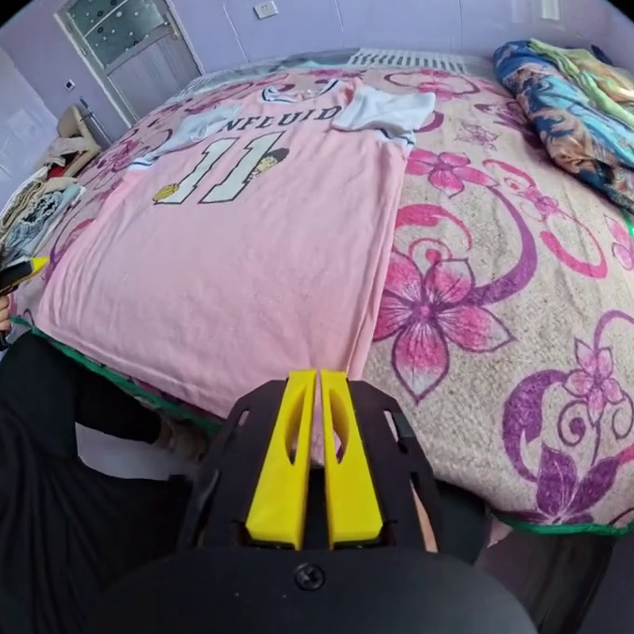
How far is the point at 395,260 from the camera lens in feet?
0.81

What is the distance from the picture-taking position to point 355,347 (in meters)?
0.21

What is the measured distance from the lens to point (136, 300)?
299mm

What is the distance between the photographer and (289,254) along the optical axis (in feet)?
0.90

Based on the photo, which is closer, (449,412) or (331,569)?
(331,569)

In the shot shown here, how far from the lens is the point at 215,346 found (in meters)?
0.25

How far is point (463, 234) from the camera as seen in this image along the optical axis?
0.854 ft

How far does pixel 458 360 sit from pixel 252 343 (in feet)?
0.59

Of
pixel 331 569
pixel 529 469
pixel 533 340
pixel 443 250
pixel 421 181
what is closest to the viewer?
pixel 331 569

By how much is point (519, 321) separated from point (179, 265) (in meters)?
0.37

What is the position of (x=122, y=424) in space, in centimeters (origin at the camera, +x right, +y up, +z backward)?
(-58.0, -28.5, -60.6)

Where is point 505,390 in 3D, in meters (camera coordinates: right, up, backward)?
(0.150, -0.050, -0.171)

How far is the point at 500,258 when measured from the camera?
236 millimetres

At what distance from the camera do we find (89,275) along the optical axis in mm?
357

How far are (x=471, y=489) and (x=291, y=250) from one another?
0.903 ft

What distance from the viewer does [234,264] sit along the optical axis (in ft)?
0.93

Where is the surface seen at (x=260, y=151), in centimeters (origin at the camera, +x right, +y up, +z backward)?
(-9.6, 29.6, -42.3)

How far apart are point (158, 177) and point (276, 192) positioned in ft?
1.11

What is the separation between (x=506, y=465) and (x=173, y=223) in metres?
0.48

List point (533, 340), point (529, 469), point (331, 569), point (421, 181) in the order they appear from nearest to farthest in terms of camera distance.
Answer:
point (331, 569) < point (529, 469) < point (533, 340) < point (421, 181)

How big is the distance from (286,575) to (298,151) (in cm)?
48.1

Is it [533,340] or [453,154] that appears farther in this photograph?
[453,154]
